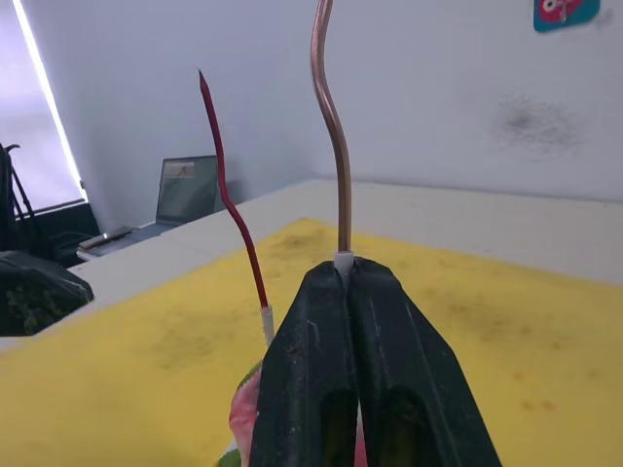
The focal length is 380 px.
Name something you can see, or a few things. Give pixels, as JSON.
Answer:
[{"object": "planted red candle", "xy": [255, 265]}, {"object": "tan candle", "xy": [336, 146]}]

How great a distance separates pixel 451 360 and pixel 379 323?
13 mm

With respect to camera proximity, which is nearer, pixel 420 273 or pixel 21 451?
pixel 21 451

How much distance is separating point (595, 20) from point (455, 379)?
594 millimetres

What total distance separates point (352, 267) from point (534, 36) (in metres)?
0.59

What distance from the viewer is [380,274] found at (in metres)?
0.09

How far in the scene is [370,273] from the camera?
8.6 cm

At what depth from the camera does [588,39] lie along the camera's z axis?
474 mm

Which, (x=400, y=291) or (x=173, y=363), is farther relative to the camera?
(x=173, y=363)

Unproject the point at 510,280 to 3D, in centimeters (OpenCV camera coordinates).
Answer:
(17.9, 4.3, 33.8)

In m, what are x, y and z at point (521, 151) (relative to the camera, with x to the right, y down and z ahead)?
(0.316, -0.122, 0.565)

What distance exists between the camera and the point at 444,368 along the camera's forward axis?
2.46 inches

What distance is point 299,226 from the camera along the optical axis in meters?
0.56

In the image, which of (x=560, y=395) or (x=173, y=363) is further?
(x=173, y=363)

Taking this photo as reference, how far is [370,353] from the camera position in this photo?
0.06m

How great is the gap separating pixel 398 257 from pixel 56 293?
0.34 metres

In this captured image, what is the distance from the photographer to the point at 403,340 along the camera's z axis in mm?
65

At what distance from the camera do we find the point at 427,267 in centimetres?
38.2
